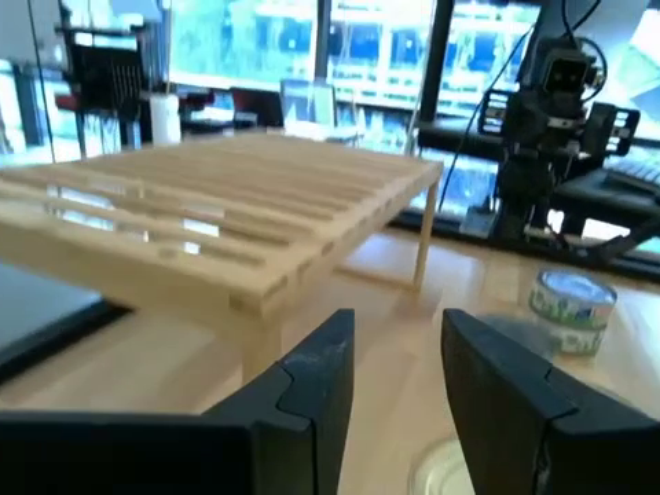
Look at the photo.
The distance from the camera to point (589, 129) exceeds that to point (161, 176) by 16 centimetres.
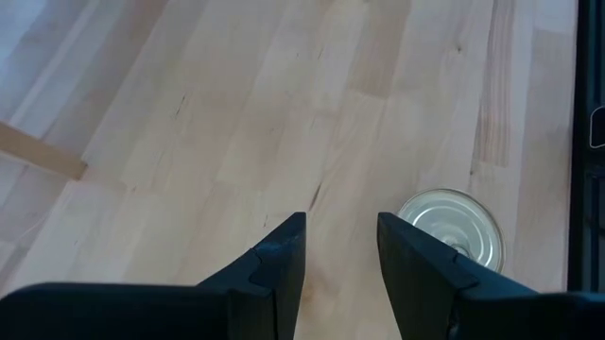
The distance from the camera to point (589, 25) exceeds that to point (112, 216) by 6 centimetres.
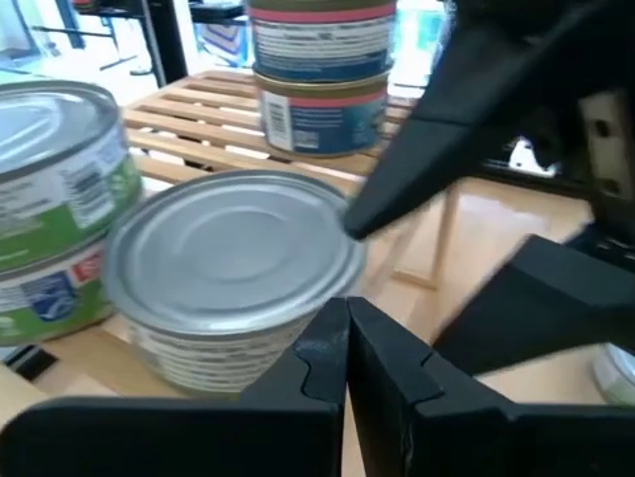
The distance from the camera to point (41, 39) exceeds that to point (304, 150) by 353 centimetres.
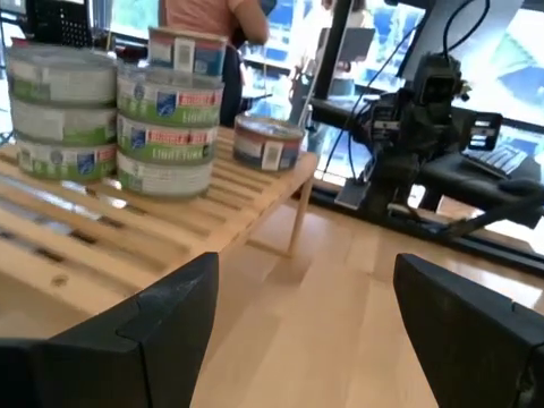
The distance from the camera to point (510, 81) exceeds that to point (117, 273) by 260 centimetres.
